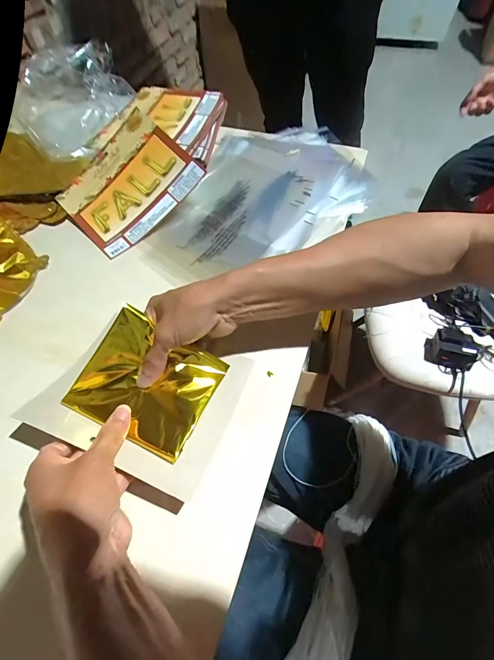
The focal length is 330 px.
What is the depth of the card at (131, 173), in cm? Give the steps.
Opposite edges: (171, 138), (87, 236)
Physical span ≈ 19.9 cm
Span in pixels = sqrt((171 - 87)^2 + (236 - 138)^2) = 129 px
Distance = focal length * physical span / span in pixels = 330 * 19.9 / 129 = 50.9 cm
